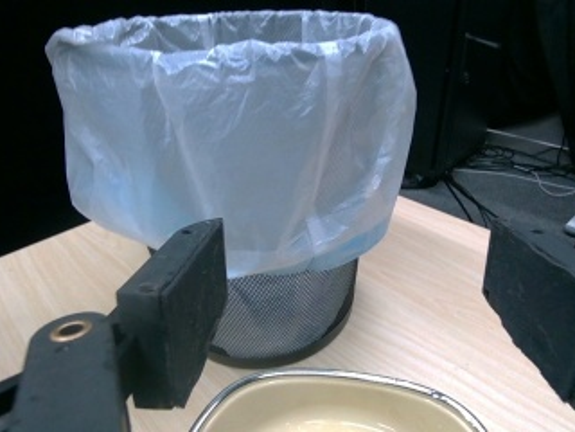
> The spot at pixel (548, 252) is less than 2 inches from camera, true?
No.
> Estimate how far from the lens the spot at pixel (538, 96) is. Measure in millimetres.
About 1972 millimetres.
